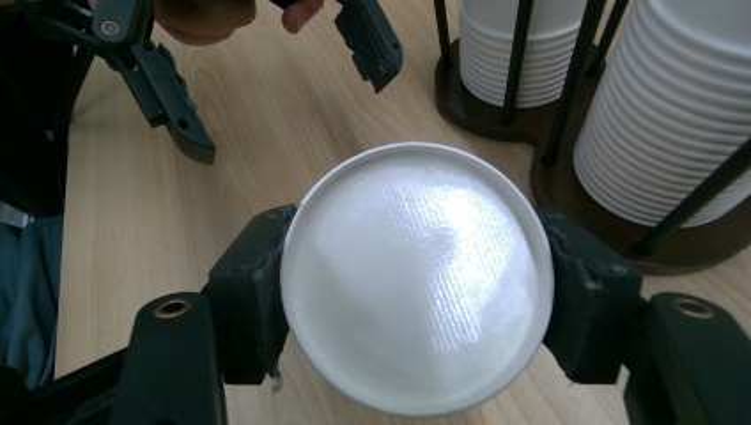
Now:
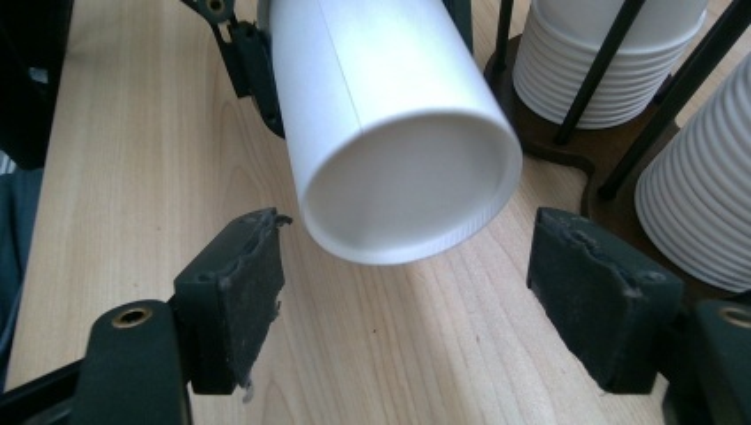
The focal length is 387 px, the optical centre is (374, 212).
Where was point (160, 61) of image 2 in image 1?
hidden
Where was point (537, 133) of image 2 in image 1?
[486, 118]
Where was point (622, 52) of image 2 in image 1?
[533, 38]
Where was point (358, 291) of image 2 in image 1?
hidden
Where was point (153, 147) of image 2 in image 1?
[155, 180]
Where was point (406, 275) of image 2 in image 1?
hidden
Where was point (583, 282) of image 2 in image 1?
on the gripper
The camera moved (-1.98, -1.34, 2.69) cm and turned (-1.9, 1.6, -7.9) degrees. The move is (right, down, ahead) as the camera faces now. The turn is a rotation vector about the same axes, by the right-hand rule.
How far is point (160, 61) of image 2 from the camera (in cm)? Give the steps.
Same point in image 1: hidden, so can't triangulate
Estimated depth ~ 29.5 cm
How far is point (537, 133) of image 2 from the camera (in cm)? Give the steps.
Same point in image 1: (486, 118)
Lens distortion: small
With the camera's turn undone = (486, 118) rotated by (1.9, -1.6, 7.9) degrees = (488, 121)
Parallax in x = 488 - 537 = -49 px
Pixels from centre = 488 - 374 = 114 px
Depth = (focal length * move right - pixels from centre * move ahead) / parallax = (387 * (-1.98) - 114 * 2.69) / (-49) = (-766.26 - 306.66) / (-49) = -1072.92 / (-49) = 21.9 cm
